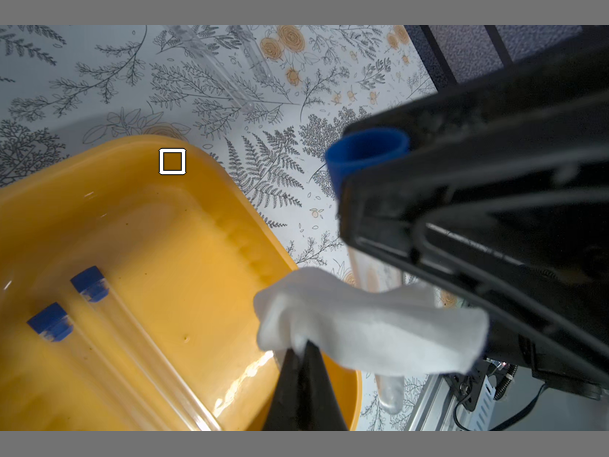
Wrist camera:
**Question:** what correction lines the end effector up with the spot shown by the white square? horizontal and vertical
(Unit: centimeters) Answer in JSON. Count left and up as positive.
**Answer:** {"left_cm": 8.7, "up_cm": 4.0}

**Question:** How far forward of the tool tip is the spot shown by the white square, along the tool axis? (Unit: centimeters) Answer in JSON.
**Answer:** {"answer_cm": 10.5}

